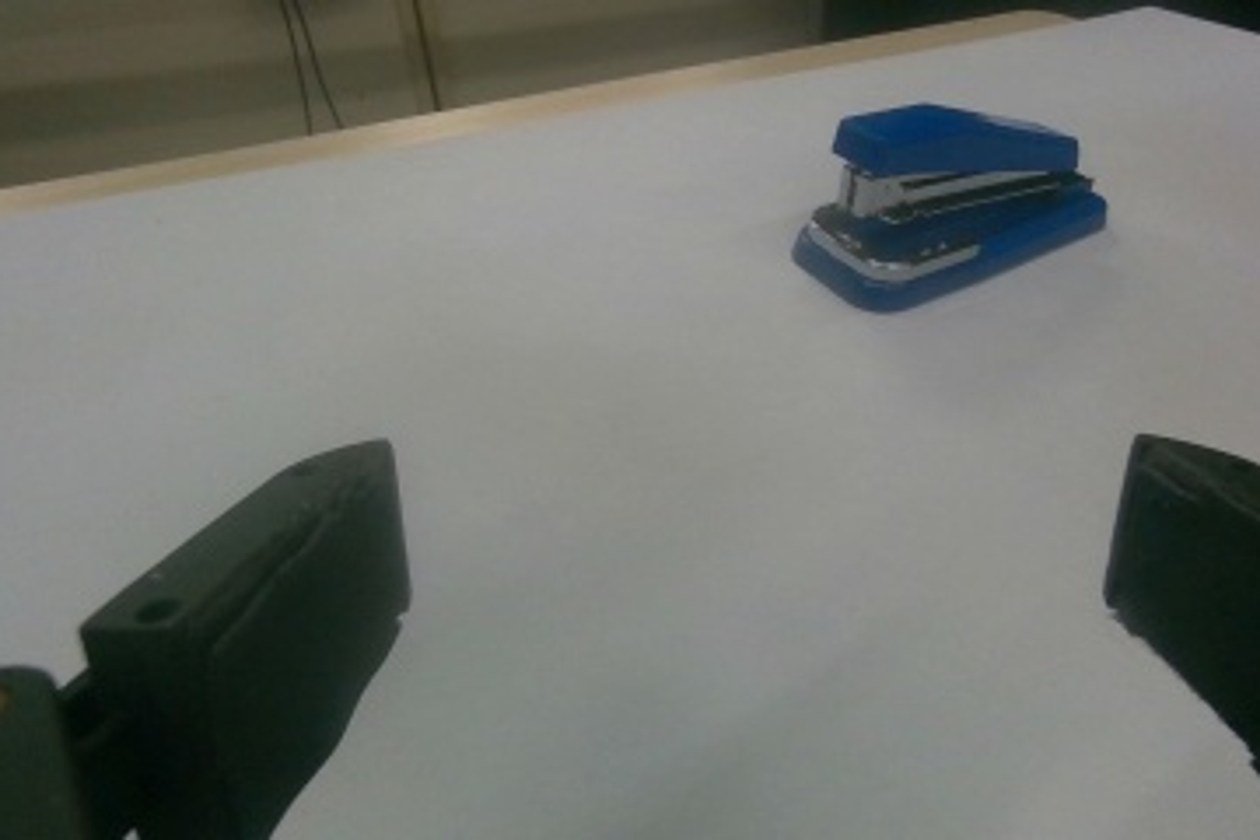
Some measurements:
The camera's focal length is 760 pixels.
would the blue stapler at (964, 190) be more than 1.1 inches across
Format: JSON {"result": true}
